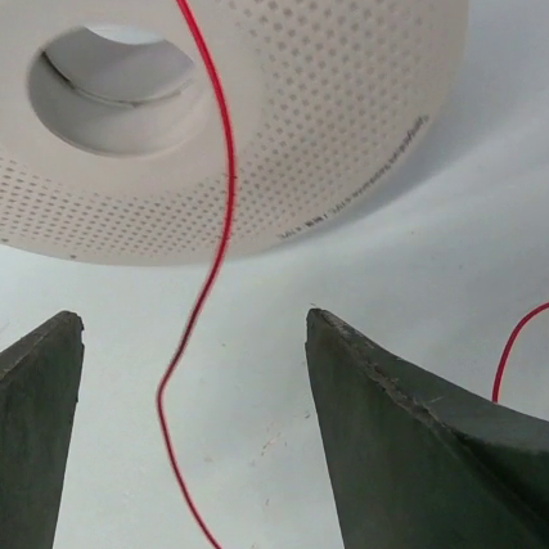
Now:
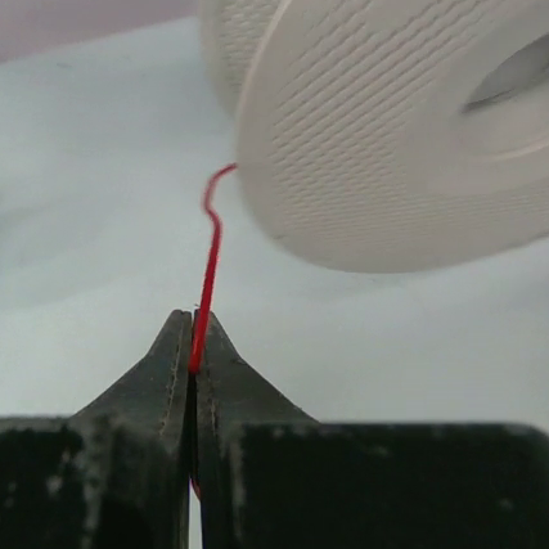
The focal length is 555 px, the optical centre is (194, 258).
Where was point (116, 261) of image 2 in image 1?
hidden
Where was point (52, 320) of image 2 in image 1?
out of view
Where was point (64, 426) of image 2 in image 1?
on the gripper
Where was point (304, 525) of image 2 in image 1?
on the gripper
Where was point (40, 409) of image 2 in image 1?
out of view
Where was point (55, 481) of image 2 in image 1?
on the gripper
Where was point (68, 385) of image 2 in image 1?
out of view
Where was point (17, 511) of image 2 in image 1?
on the gripper
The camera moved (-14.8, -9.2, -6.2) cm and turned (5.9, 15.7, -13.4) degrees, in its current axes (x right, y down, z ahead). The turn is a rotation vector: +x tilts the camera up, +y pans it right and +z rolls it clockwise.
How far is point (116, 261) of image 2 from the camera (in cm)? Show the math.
In image 1: hidden, so can't triangulate
Depth ≈ 42.4 cm
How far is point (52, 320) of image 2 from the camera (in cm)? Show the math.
In image 1: out of view, so can't triangulate
Depth ≈ 39.9 cm
